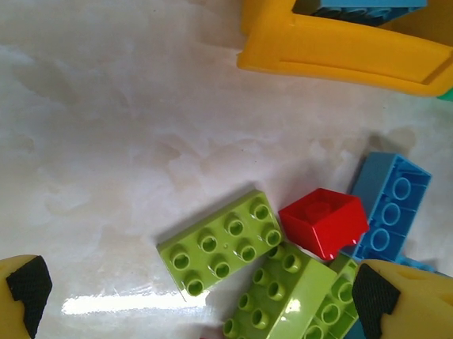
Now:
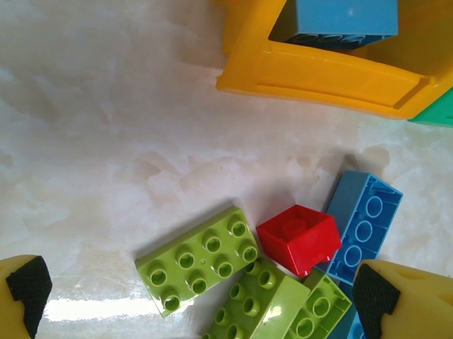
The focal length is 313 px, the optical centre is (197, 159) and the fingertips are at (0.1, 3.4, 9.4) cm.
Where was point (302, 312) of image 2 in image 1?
[327, 298]
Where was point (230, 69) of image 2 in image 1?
[252, 46]
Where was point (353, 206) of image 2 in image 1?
[379, 188]
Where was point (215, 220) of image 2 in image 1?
[237, 204]
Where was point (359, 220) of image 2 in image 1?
[385, 202]
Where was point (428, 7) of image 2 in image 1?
out of view
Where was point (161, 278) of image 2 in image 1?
[183, 262]
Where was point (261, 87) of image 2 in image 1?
[284, 63]
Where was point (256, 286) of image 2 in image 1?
[280, 270]
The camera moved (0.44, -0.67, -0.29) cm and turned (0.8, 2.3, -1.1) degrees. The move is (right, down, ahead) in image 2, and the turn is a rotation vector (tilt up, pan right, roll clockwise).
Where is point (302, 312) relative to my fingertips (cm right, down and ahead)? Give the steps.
In image 1: (327, 298)
Lens distortion: small
Corrected for the turn = (327, 298) rotated by (-0.8, -2.3, 1.1) degrees = (311, 303)
Shift in x = 311 - 302 = 9 px, too small to triangulate
Depth by eye ~ 18.9 cm
Right of the camera ~ 6.4 cm
Down from the camera ~ 9.4 cm
Offset = (right, down, depth) - fingertips = (6.4, 9.4, 18.9) - (0.1, 3.4, 9.4) = (6.3, 6.0, 9.5) cm
Between the fingers? no
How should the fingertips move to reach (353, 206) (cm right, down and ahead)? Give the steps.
In image 1: (379, 188)
Lens distortion: small
Corrected for the turn = (379, 188) rotated by (-0.8, -2.3, 1.1) degrees = (362, 195)
Shift in y = 195 - 206 = -11 px
Pixels from centre = 195 - 159 = 36 px
Depth = (focal length * move down - pixels from centre * move ahead) / shift = (313 * (-0.67) - 36 * (-0.29)) / (-11) = (-209.71 - (-10.44)) / (-11) = -199.27 / (-11) = 18.1 cm
Right of the camera = (x - centre x) * depth / focal length = (353 - 197) * 18.1 / 313 = 9.0 cm
Down from the camera = (y - centre y) * depth / focal length = (206 - 159) * 18.1 / 313 = 2.7 cm
Offset = (right, down, depth) - fingertips = (9.0, 2.7, 18.1) - (0.1, 3.4, 9.4) = (8.9, -0.7, 8.7) cm
Between the fingers? no
